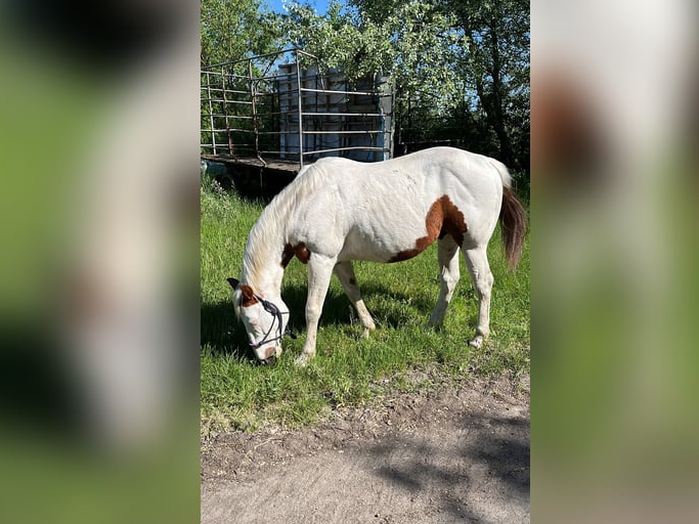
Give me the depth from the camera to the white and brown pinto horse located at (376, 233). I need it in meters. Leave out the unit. 4.33
